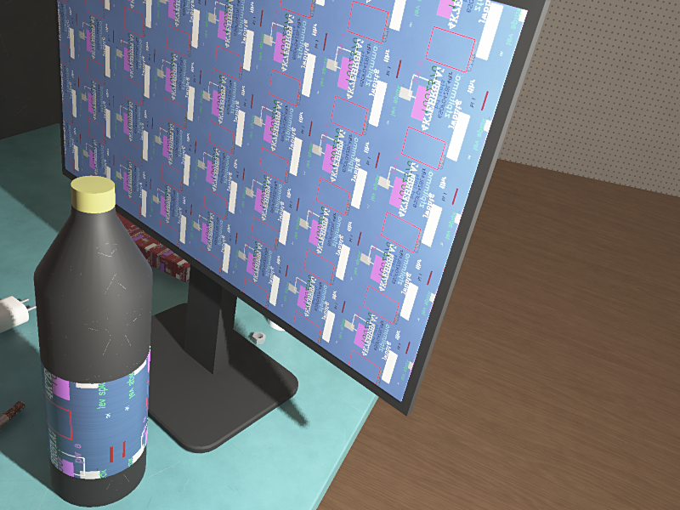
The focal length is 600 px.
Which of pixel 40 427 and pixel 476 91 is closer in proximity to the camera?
pixel 476 91

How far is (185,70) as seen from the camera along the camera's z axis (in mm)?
578

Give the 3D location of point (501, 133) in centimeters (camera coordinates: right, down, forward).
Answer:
(10.6, -8.1, 39.8)

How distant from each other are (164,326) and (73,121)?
0.28 metres

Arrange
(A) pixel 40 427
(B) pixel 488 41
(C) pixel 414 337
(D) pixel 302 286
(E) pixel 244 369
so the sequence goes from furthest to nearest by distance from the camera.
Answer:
(E) pixel 244 369 → (A) pixel 40 427 → (D) pixel 302 286 → (C) pixel 414 337 → (B) pixel 488 41

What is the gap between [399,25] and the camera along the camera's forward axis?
42.2 centimetres

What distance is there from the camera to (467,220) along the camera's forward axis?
0.43 meters

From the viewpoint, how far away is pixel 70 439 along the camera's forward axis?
51.6 cm

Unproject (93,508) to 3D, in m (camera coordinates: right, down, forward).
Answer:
(-0.229, 0.236, 0.560)

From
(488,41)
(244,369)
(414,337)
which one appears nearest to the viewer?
(488,41)

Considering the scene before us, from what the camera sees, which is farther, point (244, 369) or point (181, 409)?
point (244, 369)

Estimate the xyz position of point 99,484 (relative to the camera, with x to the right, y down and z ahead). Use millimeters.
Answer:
(-219, 208, 547)

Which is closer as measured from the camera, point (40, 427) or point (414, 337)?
point (414, 337)

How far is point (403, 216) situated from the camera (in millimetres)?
467

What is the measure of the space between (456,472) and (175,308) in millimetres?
1108

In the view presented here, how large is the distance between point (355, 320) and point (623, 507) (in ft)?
4.86

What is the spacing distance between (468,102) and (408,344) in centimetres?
20.4

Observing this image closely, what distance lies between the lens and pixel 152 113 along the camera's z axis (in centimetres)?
63.1

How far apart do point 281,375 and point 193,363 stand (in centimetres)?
10.9

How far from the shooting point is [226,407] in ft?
2.24

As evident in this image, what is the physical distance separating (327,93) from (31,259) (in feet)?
1.97

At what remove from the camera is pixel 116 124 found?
2.229 ft

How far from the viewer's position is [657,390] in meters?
2.12
